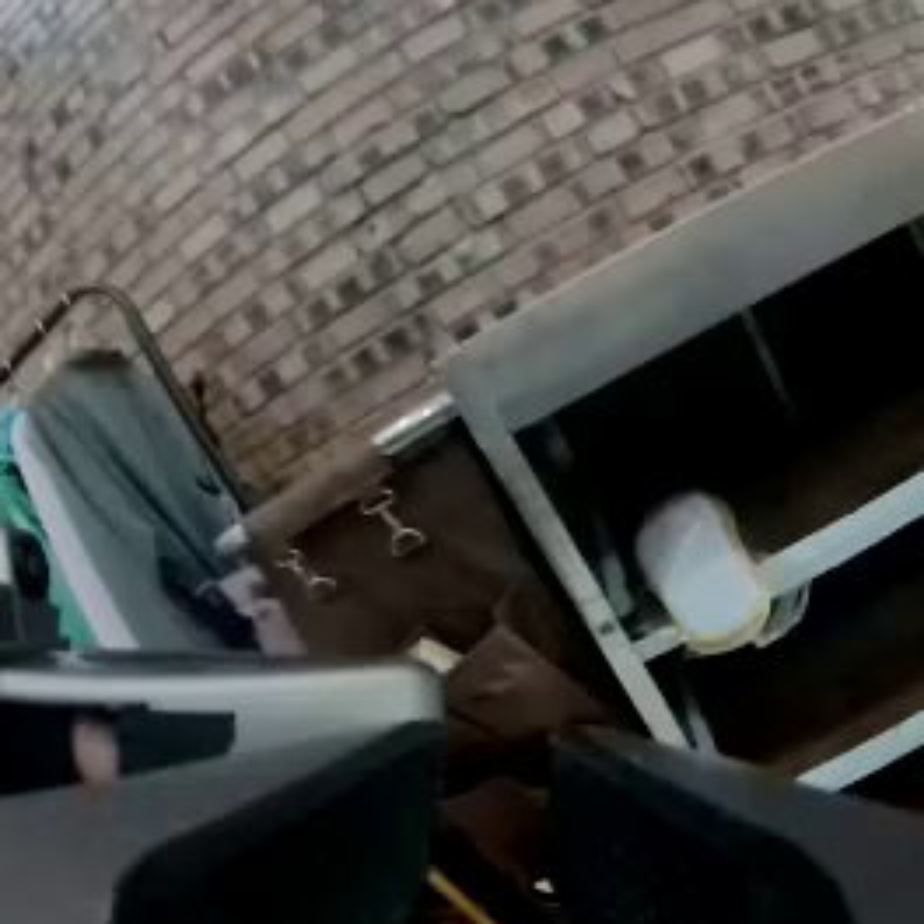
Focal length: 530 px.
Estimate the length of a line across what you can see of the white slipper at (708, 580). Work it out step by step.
Real size ≈ 18.1 cm
Opposite edges: (646, 518), (770, 642)
Apparent size = √((770 - 646)² + (642 - 518)²) = 175 px
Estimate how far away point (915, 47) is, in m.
0.742
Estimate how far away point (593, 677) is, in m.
0.501
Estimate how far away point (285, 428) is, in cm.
101.4
